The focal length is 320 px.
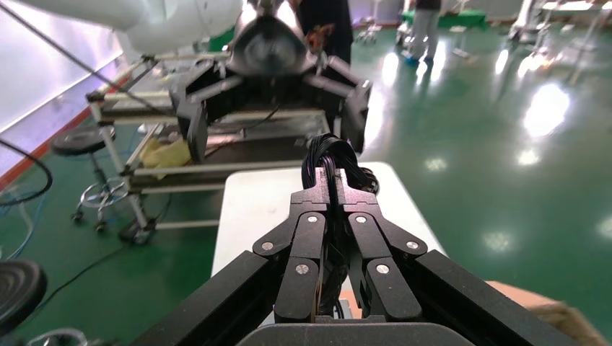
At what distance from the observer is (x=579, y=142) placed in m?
2.914

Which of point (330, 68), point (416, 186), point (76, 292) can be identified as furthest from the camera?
point (416, 186)

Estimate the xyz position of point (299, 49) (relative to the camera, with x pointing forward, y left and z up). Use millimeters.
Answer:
(280, 8, 114)

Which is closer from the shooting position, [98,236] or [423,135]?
[98,236]

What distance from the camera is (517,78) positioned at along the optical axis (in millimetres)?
4308

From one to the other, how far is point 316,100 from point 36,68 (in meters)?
3.855

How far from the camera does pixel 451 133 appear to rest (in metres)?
3.103

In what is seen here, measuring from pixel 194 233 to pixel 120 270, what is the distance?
44.3cm

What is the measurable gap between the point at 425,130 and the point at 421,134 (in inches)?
4.53

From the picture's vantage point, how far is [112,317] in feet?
5.048

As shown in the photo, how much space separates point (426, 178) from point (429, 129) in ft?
2.867

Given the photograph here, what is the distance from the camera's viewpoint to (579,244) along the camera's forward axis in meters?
1.920

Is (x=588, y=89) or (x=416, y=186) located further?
(x=588, y=89)

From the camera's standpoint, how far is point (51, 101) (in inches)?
123.44

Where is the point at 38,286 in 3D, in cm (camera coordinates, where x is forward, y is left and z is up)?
(98.9, 85.5, -35.0)

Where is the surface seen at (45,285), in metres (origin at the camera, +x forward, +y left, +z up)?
(1.020, 0.859, -0.356)

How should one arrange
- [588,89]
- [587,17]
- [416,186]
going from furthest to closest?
[587,17]
[588,89]
[416,186]

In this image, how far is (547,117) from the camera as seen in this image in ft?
11.013

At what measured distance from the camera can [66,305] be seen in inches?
62.99

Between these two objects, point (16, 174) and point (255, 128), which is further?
point (16, 174)

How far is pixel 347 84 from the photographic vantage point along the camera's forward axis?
265mm

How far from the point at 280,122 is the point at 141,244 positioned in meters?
1.174

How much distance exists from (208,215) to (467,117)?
9.389 ft
